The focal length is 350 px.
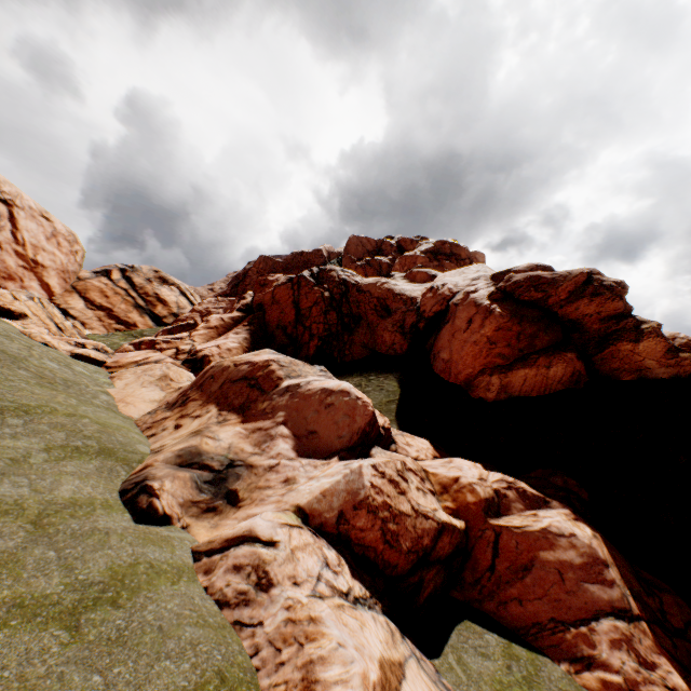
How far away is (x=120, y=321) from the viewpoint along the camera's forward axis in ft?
156

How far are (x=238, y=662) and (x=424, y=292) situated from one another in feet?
100

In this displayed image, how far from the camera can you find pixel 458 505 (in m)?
14.4

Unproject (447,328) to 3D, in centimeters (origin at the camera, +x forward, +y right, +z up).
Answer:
(2945, 870, 143)

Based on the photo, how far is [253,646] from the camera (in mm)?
7125

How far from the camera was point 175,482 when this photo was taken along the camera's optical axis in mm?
11031

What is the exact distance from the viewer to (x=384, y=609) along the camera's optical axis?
32.5 feet

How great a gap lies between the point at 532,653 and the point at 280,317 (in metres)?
33.0

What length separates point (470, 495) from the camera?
14.6m

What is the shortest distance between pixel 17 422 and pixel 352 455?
11644mm

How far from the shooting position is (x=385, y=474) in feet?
40.3

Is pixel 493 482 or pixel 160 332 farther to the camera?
pixel 160 332

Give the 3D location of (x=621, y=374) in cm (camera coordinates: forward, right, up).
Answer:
(2200, 1757, -182)

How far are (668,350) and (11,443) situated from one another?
31.5 meters

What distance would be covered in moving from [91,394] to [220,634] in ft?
51.9

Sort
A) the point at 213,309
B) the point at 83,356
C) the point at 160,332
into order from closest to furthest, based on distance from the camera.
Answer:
the point at 83,356 → the point at 160,332 → the point at 213,309

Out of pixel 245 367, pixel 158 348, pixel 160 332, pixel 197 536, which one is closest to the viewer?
pixel 197 536

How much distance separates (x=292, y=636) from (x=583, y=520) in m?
13.2

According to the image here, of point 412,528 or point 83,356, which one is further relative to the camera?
point 83,356

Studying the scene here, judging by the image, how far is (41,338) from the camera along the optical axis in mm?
23500

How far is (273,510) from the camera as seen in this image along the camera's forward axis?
35.9ft

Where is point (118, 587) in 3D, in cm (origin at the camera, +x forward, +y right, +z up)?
(709, -467, -498)

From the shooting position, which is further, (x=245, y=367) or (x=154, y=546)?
(x=245, y=367)
